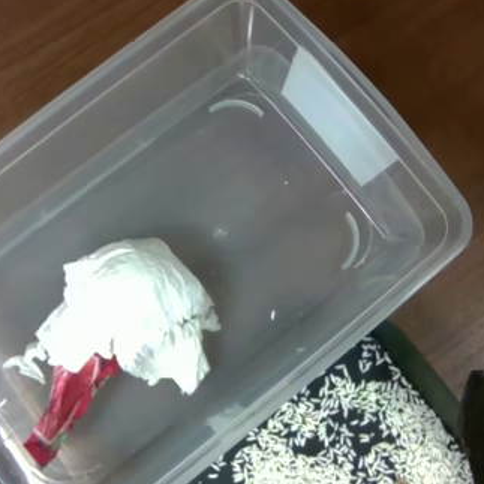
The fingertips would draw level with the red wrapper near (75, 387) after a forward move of 6.1 inches.
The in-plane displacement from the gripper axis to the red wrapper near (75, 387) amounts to 3.7 inches left and 6.0 inches down.
